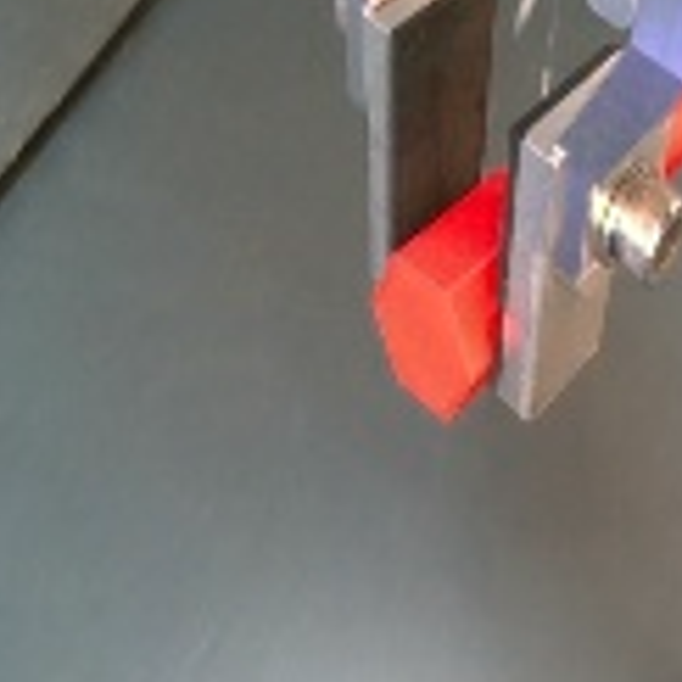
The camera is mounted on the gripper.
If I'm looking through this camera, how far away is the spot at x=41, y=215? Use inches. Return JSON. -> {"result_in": 12.8}
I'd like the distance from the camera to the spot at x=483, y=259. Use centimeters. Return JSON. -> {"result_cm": 14.1}
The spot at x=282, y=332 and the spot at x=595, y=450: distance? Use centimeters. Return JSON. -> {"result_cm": 10.5}
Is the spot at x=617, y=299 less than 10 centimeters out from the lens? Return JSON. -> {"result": false}
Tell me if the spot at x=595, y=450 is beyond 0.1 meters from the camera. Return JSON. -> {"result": true}
